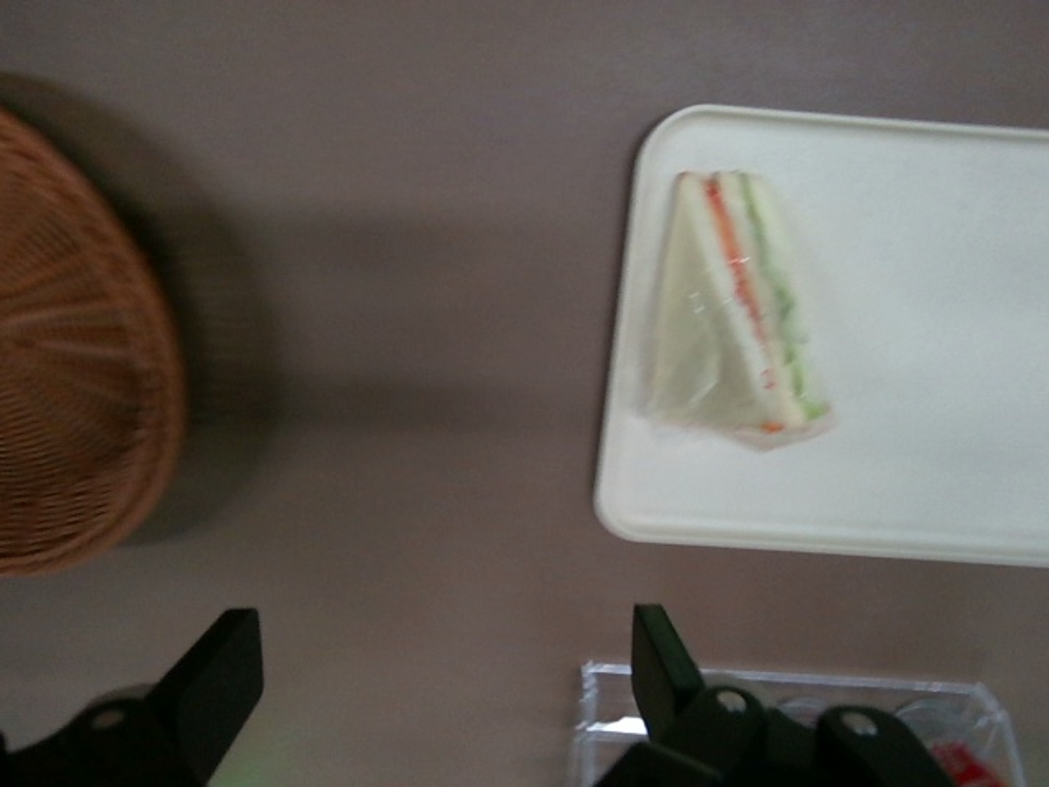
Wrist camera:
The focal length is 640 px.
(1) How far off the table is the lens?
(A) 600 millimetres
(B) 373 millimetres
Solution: B
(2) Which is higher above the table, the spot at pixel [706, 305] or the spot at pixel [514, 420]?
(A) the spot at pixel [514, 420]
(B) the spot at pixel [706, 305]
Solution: B
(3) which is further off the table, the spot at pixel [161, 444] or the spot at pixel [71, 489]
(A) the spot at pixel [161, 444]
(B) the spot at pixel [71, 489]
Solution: A
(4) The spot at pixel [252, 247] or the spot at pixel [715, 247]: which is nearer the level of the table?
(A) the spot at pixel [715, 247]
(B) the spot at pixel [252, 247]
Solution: B
